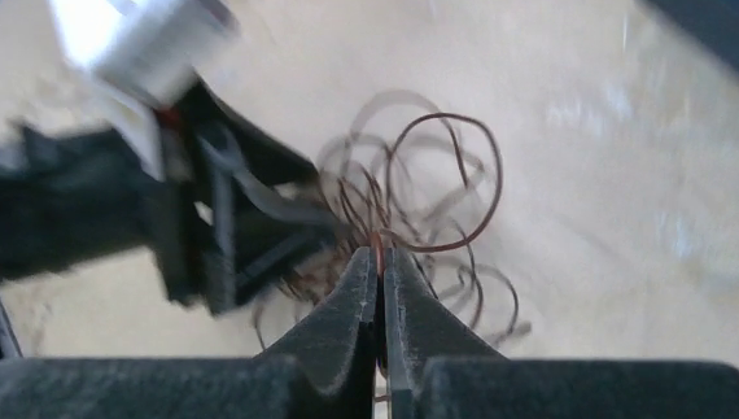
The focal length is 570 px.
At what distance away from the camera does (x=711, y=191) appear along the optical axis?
24.6cm

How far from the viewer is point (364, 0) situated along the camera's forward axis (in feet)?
1.189

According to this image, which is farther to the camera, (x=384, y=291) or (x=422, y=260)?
(x=422, y=260)

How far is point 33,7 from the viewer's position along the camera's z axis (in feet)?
1.782

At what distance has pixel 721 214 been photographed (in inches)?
9.51

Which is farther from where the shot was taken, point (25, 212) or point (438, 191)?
point (438, 191)

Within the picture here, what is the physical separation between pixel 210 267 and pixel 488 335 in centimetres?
13.4

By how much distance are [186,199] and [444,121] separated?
0.504 ft

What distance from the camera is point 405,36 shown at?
341mm

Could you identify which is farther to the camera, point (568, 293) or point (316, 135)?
point (316, 135)

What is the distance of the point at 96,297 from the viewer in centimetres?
39.9

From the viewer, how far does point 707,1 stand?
0.230m

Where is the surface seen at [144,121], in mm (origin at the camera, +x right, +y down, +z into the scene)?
(-76, -30, 193)

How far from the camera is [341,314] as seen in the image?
0.318 feet

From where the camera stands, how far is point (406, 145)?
321 millimetres

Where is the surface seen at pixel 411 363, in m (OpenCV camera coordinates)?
(0.005, 0.020, 0.073)

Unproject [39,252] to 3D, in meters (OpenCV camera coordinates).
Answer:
(-0.124, 0.016, 0.214)

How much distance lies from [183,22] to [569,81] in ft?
0.648

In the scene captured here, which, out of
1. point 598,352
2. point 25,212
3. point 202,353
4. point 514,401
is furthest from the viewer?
point 202,353

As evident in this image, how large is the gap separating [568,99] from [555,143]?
0.080 ft

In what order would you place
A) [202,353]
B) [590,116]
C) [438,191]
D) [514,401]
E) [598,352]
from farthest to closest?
[202,353], [438,191], [590,116], [598,352], [514,401]

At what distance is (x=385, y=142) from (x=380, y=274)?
213 mm

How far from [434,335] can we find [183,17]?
0.441 ft
